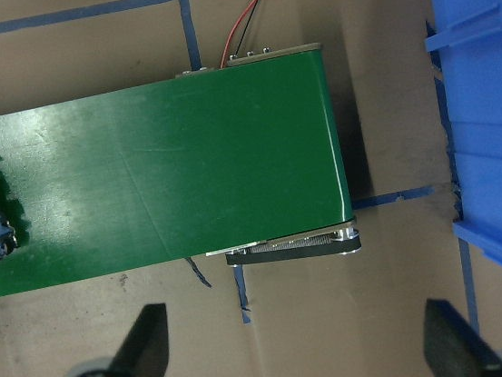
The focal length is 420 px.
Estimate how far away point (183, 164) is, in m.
0.355
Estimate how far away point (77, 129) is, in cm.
34.8
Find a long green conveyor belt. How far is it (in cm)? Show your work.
Pixel: (189, 165)
Edge pixels: (1, 205), (335, 134)
Size in the image = sqrt((335 - 1)^2 + (205 - 134)^2) = 341 px
Physical size ≈ 28.7 cm
Distance from the camera = focal length * physical size / size in the image = 420 * 28.7 / 341 = 35.3 cm
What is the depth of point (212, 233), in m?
0.360
